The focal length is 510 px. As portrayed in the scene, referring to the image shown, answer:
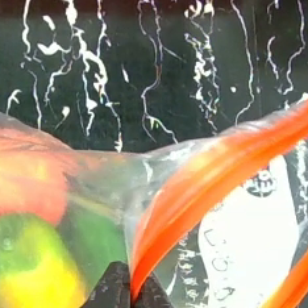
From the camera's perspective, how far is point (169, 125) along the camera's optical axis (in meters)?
0.420

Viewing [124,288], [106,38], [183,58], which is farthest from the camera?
[183,58]

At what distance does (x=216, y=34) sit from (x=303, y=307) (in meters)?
0.251

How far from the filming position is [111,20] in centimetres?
41.7

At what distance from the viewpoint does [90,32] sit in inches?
15.97

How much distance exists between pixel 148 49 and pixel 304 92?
6.49 inches

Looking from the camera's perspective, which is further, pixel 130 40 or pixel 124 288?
pixel 130 40

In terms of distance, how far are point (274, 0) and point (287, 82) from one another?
79 mm

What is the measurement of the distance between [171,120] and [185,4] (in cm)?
10.4

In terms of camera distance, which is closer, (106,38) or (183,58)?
(106,38)

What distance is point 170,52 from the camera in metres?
0.436

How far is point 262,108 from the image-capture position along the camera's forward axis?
1.534 feet

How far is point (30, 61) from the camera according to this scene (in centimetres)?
37.9

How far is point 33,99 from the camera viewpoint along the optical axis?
374mm

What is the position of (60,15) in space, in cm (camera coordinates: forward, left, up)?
(39.7, 7.1, 10.3)

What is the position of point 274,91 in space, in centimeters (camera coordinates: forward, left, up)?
(47.8, -10.9, 5.6)

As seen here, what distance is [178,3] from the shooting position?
0.449 m
